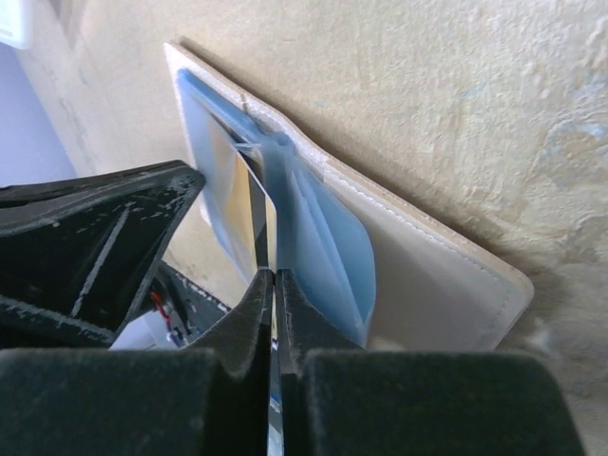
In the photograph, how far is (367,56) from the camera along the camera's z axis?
0.100 metres

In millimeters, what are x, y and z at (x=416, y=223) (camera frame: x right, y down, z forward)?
(28, -1, 107)

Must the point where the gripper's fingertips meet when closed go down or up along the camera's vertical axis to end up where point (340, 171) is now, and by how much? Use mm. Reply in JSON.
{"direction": "up", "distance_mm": 33}

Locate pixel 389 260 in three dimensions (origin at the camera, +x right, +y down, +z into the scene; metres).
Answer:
(0.025, 0.009, 0.121)

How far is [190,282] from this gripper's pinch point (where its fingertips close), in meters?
0.221

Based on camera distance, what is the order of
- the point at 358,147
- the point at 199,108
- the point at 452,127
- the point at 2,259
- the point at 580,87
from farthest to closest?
the point at 199,108 > the point at 2,259 > the point at 358,147 > the point at 452,127 > the point at 580,87

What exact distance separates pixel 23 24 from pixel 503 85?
0.975 ft

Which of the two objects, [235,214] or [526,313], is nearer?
[526,313]

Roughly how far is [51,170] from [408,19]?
702 mm

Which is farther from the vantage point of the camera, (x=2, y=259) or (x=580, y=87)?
(x=2, y=259)

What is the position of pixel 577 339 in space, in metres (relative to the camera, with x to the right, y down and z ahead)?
(0.059, 0.024, 0.092)

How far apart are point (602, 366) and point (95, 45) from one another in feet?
0.967

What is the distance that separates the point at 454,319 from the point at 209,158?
0.120 metres

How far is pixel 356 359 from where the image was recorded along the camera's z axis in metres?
0.034

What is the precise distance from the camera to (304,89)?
0.403 feet

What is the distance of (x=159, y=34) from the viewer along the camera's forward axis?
0.178m

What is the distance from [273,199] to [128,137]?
20.4 centimetres

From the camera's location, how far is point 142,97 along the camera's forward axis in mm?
234

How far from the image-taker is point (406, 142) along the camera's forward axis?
4.05 inches

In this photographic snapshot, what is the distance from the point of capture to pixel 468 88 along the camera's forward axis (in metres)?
0.085

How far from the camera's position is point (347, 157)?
0.122 metres

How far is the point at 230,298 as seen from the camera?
0.945 ft

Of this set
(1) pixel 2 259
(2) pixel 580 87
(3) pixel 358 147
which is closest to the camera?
(2) pixel 580 87

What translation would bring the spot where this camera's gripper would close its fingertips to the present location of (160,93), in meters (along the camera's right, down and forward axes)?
(-0.064, -0.087, 0.060)

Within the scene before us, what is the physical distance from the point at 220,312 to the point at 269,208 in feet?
0.634

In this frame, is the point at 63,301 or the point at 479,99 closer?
the point at 479,99

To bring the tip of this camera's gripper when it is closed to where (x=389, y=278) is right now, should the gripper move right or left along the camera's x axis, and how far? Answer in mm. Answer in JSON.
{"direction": "right", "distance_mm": 36}
